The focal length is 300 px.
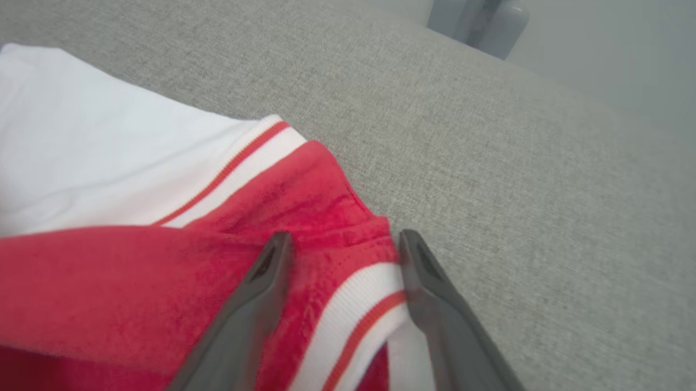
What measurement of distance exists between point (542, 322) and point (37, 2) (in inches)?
11.28

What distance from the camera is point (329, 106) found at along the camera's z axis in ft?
0.483

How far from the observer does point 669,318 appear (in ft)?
0.434

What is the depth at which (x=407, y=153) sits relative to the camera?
0.143 m

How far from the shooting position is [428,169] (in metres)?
0.141

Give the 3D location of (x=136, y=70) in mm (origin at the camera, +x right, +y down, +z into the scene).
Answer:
(-99, -59, 136)

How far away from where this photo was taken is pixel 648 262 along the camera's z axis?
0.143m

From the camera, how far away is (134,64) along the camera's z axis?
138 millimetres

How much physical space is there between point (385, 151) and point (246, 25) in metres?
0.108

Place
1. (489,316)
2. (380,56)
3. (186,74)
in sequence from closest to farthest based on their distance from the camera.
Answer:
(489,316) → (186,74) → (380,56)

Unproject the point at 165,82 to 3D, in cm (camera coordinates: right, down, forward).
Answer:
(-8.5, -5.3, 13.6)

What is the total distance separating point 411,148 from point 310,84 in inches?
2.37

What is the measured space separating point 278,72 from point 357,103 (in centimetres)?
4.3

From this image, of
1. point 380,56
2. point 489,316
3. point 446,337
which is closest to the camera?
point 446,337

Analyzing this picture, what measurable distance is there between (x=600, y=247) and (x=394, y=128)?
0.110 m

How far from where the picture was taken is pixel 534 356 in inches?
4.46

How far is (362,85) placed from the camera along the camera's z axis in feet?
0.518

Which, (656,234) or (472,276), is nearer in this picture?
(472,276)

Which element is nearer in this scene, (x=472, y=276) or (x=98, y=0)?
(x=472, y=276)

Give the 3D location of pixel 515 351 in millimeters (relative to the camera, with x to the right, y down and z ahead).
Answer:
(61, 57, 113)

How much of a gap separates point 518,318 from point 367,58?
0.144 m

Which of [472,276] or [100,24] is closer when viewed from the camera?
[472,276]

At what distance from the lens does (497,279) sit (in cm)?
12.4
